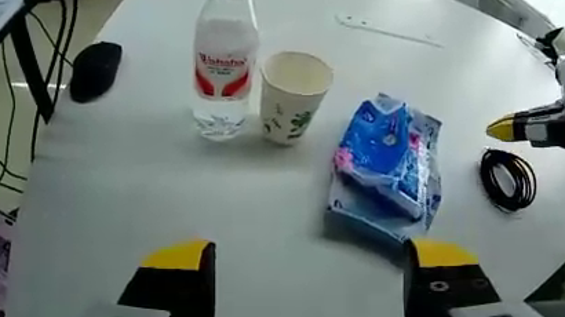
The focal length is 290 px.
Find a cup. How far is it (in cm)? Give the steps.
Pixel: (296, 79)
Edges: (264, 135), (308, 54)
Span in pixels = √((308 − 264)² + (135 − 54)²) = 92 px
Real span ≈ 9.6 cm
Distance from the camera = focal length × real span / span in pixels = 290 × 9.6 / 92 = 30.3 cm
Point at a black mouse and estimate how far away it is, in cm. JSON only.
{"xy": [95, 68], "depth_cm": 27.7}
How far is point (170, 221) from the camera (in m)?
0.22
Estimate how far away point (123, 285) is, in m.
0.17
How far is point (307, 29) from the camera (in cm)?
52.0
